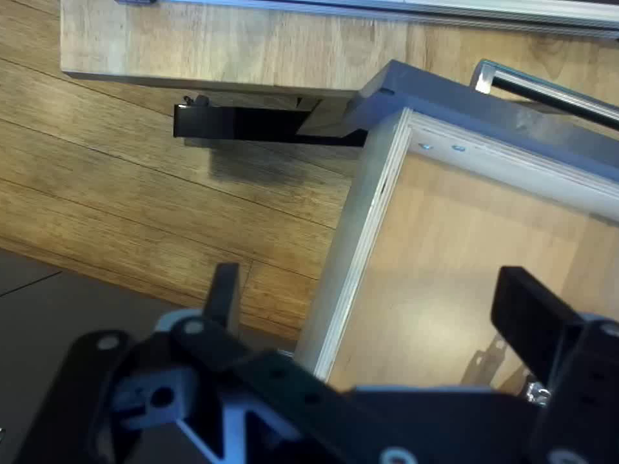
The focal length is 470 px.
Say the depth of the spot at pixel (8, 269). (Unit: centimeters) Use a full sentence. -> The camera sees the spot at pixel (8, 269) at a depth of 98.5 cm.
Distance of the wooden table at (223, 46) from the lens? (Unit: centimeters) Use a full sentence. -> Along the camera's viewing axis, the wooden table at (223, 46) is 43.1 cm out.
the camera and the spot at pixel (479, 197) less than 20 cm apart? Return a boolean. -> False
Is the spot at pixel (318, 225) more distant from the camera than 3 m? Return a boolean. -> False
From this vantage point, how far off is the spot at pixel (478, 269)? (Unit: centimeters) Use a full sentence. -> Along the camera's viewing axis, the spot at pixel (478, 269) is 45.9 cm out.
